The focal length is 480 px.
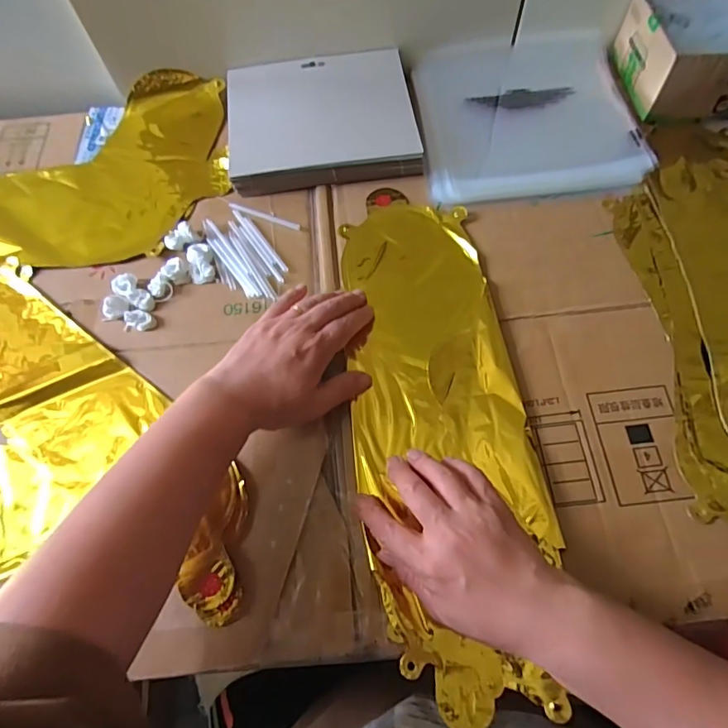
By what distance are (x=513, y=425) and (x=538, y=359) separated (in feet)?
0.22

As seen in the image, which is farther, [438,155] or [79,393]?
[438,155]

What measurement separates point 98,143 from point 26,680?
53.7 centimetres

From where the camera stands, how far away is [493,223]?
18.66 inches

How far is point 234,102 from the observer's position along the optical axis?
531 millimetres

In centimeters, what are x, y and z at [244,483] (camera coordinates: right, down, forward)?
(-9.3, 9.3, 37.7)

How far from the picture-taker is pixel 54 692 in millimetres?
213

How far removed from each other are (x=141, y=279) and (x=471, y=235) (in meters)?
0.32

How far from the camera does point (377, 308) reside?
0.44 meters

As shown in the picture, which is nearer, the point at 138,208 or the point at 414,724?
the point at 414,724

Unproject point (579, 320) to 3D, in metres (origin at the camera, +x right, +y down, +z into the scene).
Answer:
(0.190, -0.038, 0.428)

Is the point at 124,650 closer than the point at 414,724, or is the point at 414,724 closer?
the point at 124,650

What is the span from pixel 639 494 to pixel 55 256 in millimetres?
564

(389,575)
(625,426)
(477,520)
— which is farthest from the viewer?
(625,426)

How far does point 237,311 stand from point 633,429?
1.155 feet

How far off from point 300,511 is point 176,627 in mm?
112

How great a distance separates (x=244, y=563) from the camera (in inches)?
13.94

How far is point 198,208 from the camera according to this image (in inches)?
19.70

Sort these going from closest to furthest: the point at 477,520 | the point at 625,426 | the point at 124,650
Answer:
the point at 124,650, the point at 477,520, the point at 625,426

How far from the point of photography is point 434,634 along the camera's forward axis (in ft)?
1.10

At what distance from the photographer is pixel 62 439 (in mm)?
397

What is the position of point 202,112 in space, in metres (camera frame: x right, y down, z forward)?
(-0.189, -0.294, 0.565)

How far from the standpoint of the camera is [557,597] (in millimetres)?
290
